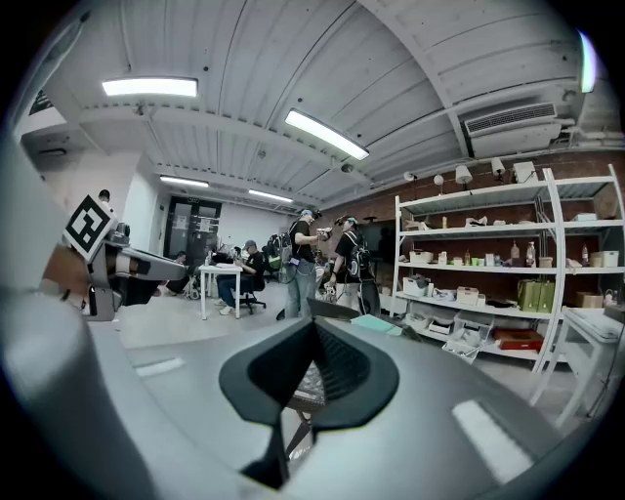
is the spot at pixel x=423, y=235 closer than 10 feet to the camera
yes

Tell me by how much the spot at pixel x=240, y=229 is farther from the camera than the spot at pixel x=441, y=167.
10.7 feet behind.

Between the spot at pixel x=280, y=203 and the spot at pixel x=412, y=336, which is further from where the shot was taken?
It would be the spot at pixel x=280, y=203.

